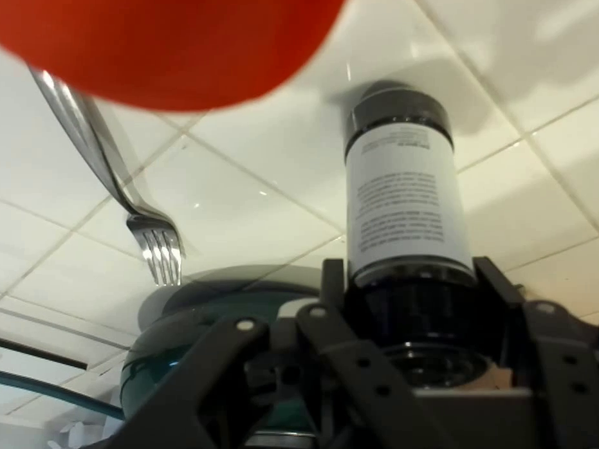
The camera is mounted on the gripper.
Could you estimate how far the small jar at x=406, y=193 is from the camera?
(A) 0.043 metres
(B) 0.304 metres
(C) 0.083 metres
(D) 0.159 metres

D

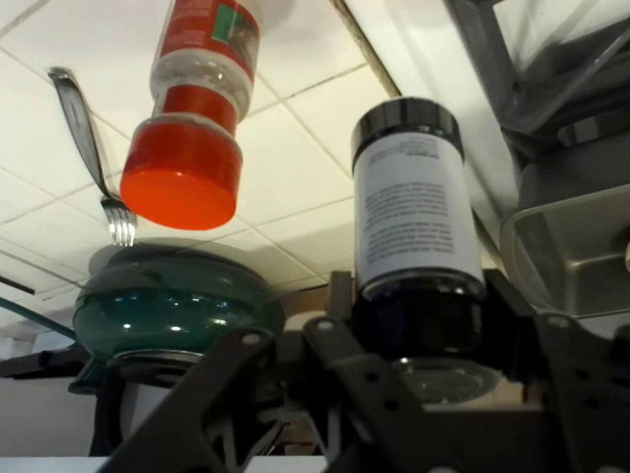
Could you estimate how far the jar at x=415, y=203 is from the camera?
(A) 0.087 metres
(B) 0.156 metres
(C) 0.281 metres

B

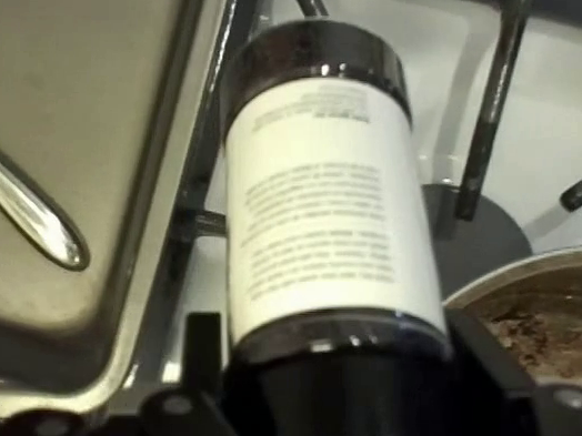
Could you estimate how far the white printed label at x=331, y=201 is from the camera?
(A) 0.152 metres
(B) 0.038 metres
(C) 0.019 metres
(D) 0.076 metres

A

